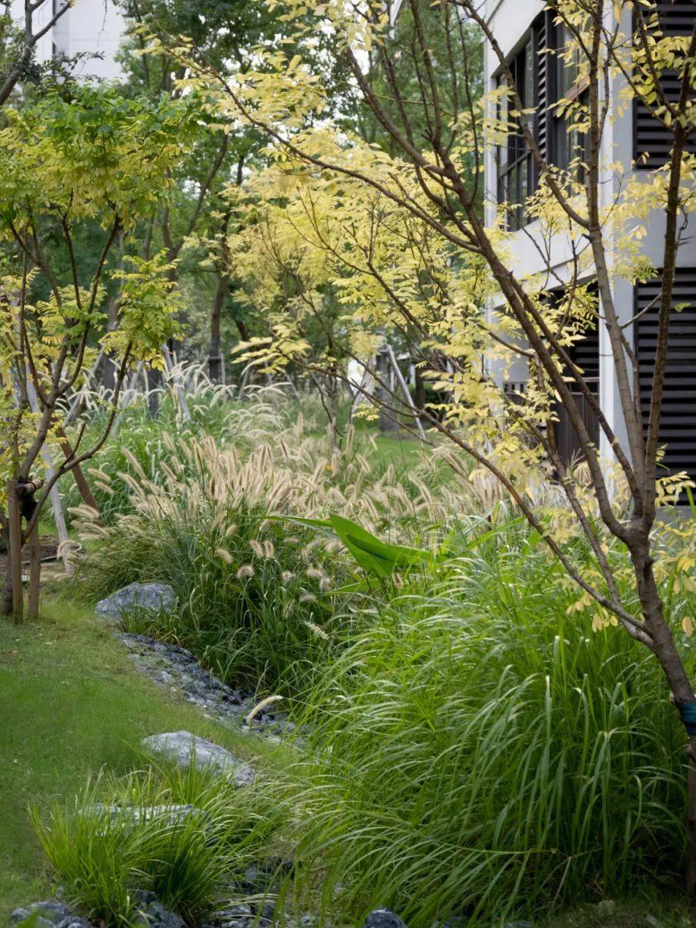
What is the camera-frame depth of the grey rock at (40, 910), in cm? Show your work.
Edges: (11, 911), (69, 914)
Real size across the line of sight ≈ 18.8 cm
Size in pixels = √((69 - 11)² + (914 - 911)²) = 58 px
Focal length ≈ 1180 px
Depth = focal length · real size / size in pixels = 1180 · 18.8 / 58 = 382.5 cm
